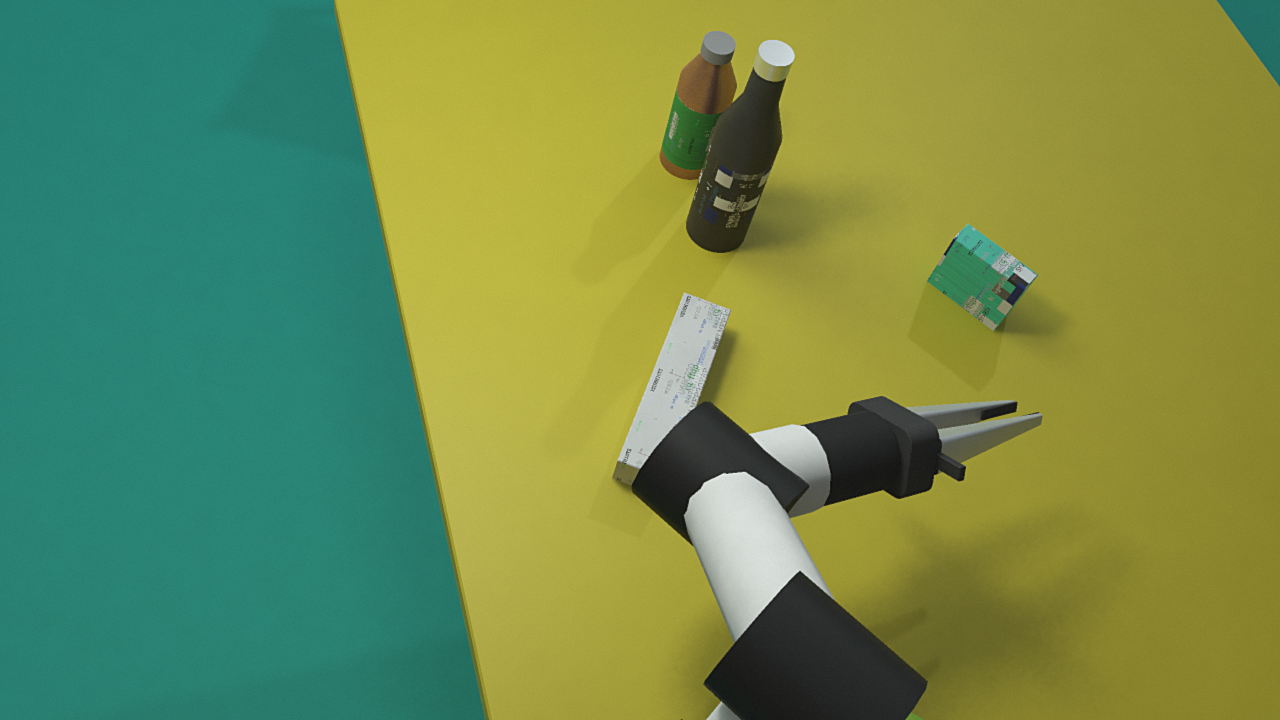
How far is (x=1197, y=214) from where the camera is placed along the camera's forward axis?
1.26 meters

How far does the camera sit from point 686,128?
3.656 feet

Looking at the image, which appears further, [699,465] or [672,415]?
[672,415]

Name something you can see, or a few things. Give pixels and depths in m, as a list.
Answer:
- bottle [699,106]: 1.086 m

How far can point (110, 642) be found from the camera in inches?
67.00

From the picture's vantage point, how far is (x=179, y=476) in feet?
6.08

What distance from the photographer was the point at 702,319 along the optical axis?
1.04m

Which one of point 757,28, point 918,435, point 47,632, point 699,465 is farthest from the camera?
point 47,632

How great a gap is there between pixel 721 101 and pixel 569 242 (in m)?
0.19

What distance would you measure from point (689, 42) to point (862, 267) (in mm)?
331

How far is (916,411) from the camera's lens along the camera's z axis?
2.932ft

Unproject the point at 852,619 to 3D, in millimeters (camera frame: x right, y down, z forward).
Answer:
(115, 141, 633)

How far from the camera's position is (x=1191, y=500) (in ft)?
3.50

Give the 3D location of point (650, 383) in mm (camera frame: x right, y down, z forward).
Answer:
(9, 20, 998)

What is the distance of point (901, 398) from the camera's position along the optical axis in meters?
1.07

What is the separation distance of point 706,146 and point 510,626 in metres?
0.50

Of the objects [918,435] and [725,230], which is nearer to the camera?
[918,435]

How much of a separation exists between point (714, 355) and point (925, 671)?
31.4 cm
